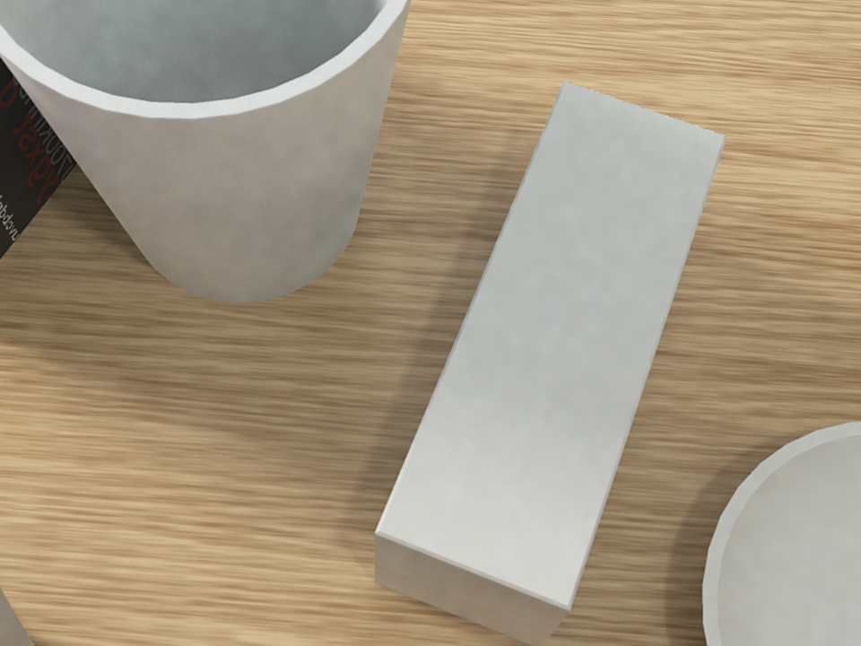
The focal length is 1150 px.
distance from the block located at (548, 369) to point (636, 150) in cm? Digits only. 5.7
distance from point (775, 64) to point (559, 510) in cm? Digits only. 16.4
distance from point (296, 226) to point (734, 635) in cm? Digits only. 12.5
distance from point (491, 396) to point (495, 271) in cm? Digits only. 2.8
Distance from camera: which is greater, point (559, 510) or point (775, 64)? point (775, 64)
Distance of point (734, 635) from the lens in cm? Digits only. 23.9
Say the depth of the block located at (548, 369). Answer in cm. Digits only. 22.9
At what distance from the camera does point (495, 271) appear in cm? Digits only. 23.8
